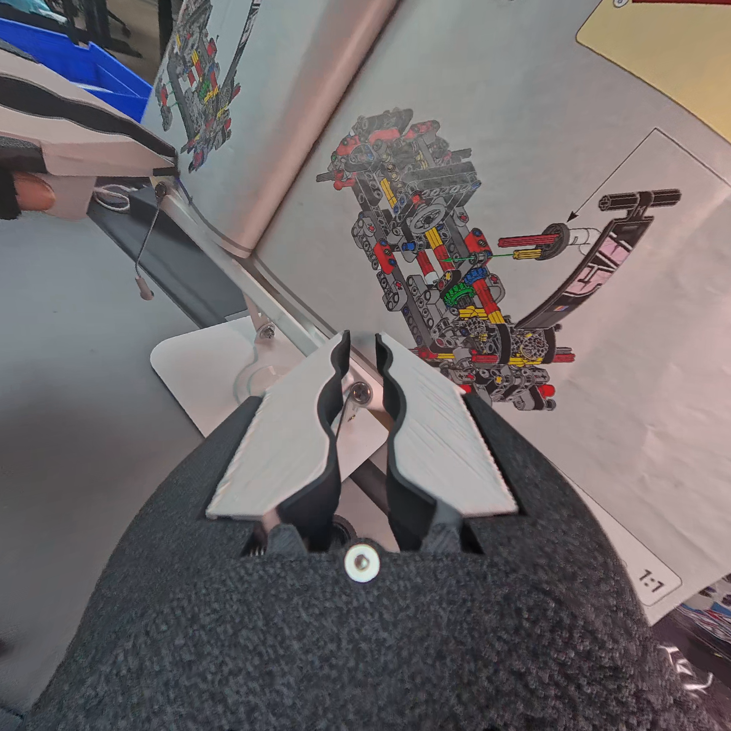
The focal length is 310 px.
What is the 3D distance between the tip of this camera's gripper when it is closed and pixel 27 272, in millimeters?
387

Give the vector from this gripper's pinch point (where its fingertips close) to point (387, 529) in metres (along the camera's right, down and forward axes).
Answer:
(0.020, 0.166, 0.129)

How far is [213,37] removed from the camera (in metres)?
0.17

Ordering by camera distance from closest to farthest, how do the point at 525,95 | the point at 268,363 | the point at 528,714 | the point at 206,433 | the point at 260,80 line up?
the point at 528,714, the point at 525,95, the point at 260,80, the point at 206,433, the point at 268,363

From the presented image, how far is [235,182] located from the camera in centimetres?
16.1

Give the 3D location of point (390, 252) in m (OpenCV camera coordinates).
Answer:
(0.012, -0.053, 0.144)

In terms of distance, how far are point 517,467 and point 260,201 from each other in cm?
16.9

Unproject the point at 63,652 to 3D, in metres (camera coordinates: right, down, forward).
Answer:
(-0.168, 0.159, 0.170)

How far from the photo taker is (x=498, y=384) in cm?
13.5

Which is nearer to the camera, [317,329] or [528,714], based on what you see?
[528,714]

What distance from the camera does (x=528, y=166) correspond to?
0.12 m

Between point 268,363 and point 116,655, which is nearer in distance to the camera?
point 116,655

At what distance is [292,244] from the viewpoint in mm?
166

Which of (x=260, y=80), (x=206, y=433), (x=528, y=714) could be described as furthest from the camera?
(x=206, y=433)

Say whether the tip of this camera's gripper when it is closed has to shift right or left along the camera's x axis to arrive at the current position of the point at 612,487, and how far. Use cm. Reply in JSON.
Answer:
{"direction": "right", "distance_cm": 10.6}

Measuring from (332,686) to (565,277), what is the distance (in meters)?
0.14

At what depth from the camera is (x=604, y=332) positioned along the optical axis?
12.1 centimetres

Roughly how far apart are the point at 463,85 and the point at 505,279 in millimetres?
80

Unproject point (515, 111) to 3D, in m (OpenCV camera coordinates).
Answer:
(0.058, -0.098, 0.119)

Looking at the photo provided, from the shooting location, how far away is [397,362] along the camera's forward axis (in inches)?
4.41

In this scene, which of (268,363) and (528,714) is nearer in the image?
(528,714)

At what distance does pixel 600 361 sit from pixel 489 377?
1.66 inches

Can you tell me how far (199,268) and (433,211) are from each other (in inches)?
14.88

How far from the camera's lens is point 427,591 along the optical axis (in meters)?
0.05

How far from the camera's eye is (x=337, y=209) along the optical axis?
15.3cm

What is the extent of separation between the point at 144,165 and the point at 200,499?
21.3cm

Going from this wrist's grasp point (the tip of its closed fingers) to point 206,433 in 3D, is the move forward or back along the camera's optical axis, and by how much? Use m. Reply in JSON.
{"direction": "forward", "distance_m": 0.120}
